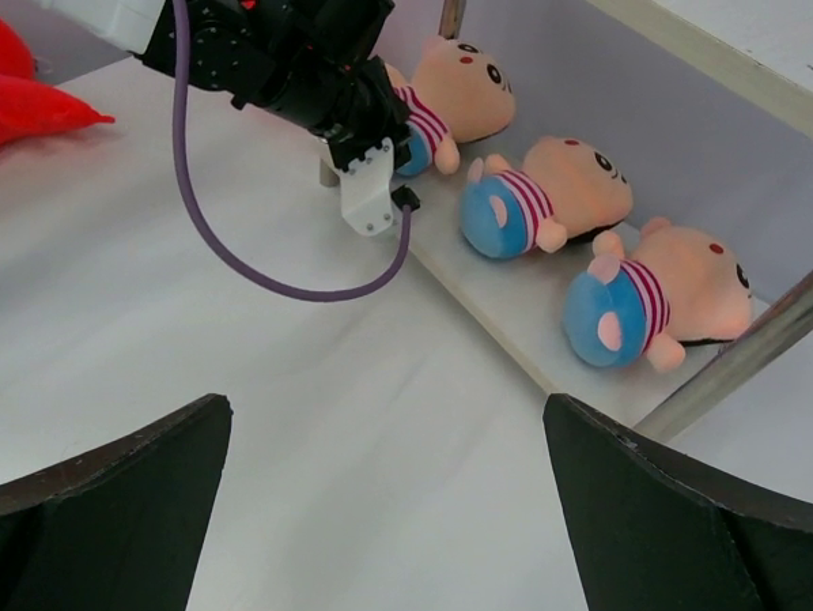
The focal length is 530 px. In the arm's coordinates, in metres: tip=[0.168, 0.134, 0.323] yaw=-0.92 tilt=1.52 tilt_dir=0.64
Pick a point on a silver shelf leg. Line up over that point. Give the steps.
Silver shelf leg: at (800, 312)
Spot straight below the gripper: (330, 607)
Offset right in the image: about 0.231 m
Offset up in the image: about 0.103 m
Image right, in the arm's axes = (cos(yaw), sin(yaw)) = (cos(-0.92), sin(-0.92)) = (0.606, -0.796)
Image up, in the arm's axes = (-sin(yaw), cos(yaw)) = (0.796, 0.606)
Move = offset right * image right + offset up * image up = 0.231 * (0.606, -0.796) + 0.103 * (0.796, 0.606) = (0.222, -0.121) m
Goal = tip + move = (0.168, 0.134) + (0.222, -0.121) = (0.390, 0.013) m
Length of the move = sqrt(0.222^2 + (-0.121)^2) = 0.253 m
Lined up before moving (within 0.02 m)? 0.253 >= 0.02, so no
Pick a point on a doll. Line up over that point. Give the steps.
Doll: at (567, 193)
Spot straight below the gripper: (330, 607)
Offset right in the image: about 0.189 m
Offset up in the image: about 0.324 m
Image right, in the arm's axes = (cos(yaw), sin(yaw)) = (cos(-0.92), sin(-0.92)) = (0.606, -0.796)
Image up, in the arm's axes = (-sin(yaw), cos(yaw)) = (0.796, 0.606)
Move = offset right * image right + offset up * image up = 0.189 * (0.606, -0.796) + 0.324 * (0.796, 0.606) = (0.372, 0.046) m
Goal = tip + move = (0.168, 0.134) + (0.372, 0.046) = (0.540, 0.180) m
Length of the move = sqrt(0.372^2 + 0.046^2) = 0.375 m
Lined up before moving (within 0.02 m)? 0.375 >= 0.02, so no
